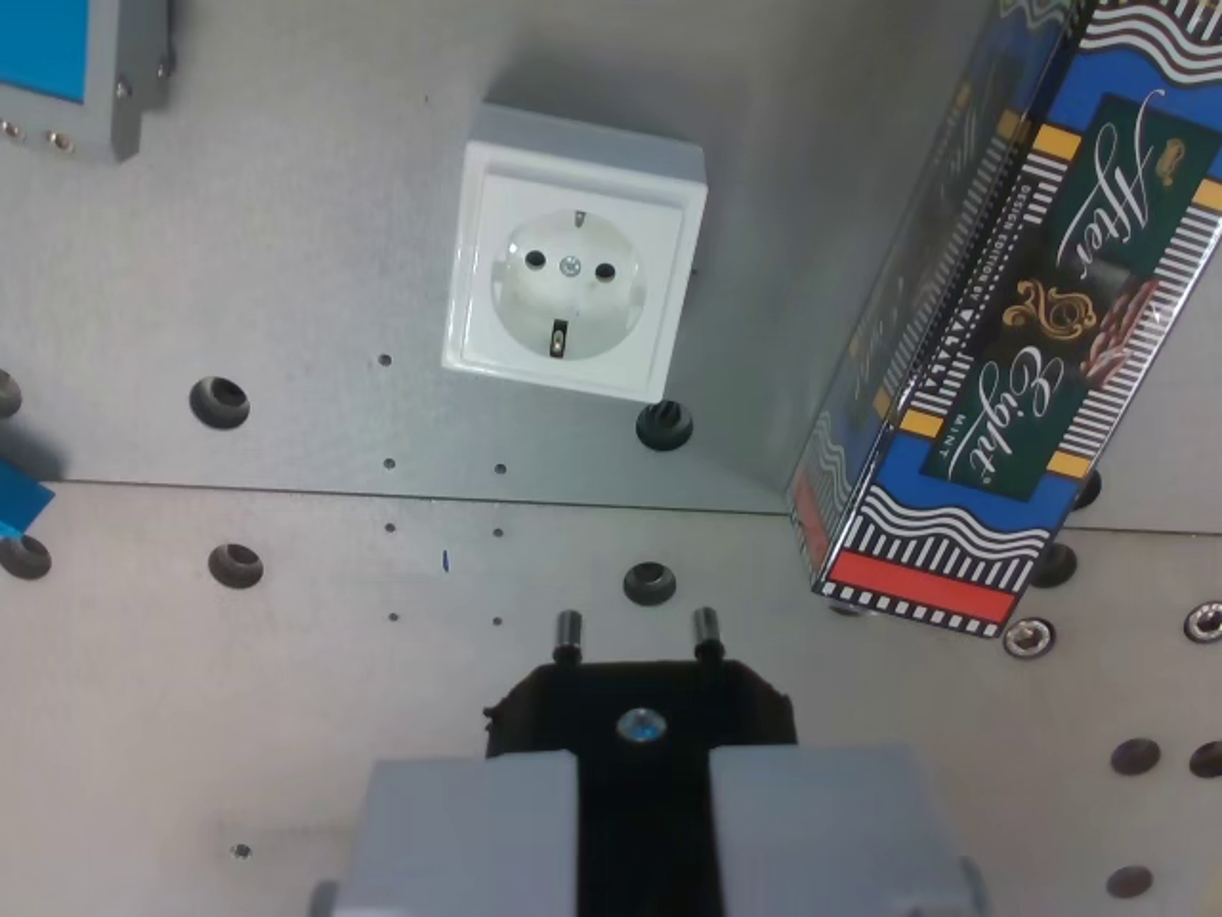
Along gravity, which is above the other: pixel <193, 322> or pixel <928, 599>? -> Pixel <928, 599>.
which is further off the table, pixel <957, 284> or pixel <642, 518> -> Pixel <957, 284>.
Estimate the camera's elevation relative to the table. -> About 333 mm.
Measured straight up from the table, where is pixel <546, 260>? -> About 33 mm.
